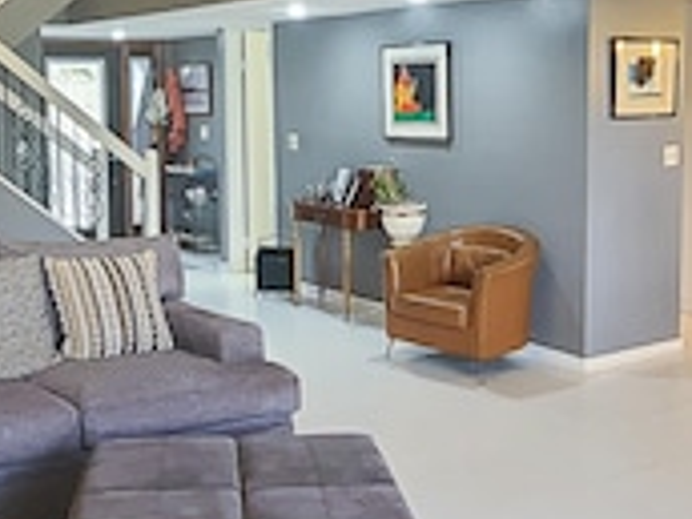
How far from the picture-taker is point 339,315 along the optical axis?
748cm

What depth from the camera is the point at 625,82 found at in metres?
5.99

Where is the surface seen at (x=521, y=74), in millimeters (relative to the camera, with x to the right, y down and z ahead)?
(951, -1035, 6208)

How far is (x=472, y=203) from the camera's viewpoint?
663cm

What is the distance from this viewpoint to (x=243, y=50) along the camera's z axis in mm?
8828

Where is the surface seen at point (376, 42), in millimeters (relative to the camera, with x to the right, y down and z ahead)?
(175, -1391, 7052)

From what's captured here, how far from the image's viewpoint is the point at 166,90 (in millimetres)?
9503

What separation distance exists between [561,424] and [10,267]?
2558 mm

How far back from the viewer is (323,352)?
21.4 feet

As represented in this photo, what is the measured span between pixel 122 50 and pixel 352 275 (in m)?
3.52

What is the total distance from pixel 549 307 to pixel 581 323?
0.75ft

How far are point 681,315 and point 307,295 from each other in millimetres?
2515

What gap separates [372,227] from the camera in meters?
6.89

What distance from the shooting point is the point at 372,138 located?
7228 mm

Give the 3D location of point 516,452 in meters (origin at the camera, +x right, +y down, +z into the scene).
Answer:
(0.70, 0.79, 4.79)

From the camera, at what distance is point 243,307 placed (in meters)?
7.75
